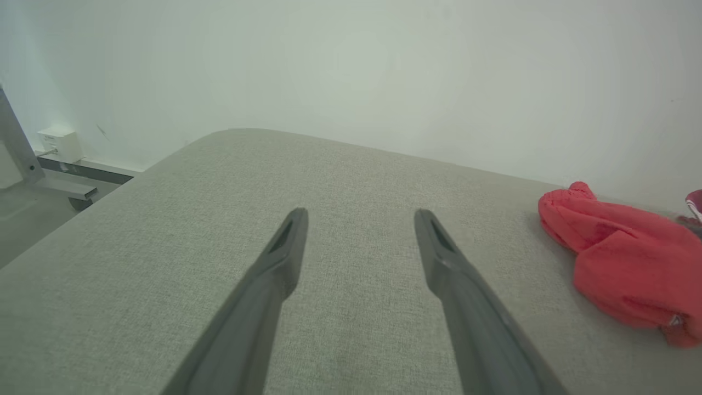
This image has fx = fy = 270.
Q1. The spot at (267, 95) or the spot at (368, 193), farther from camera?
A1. the spot at (267, 95)

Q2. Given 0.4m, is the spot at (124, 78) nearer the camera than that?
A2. no

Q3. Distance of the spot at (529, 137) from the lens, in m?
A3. approx. 0.613m

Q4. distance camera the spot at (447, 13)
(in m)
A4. approx. 0.512m

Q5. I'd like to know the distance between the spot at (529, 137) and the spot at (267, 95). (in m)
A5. approx. 0.623m

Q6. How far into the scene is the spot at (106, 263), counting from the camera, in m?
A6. approx. 0.216m

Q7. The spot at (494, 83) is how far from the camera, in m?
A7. approx. 0.564m

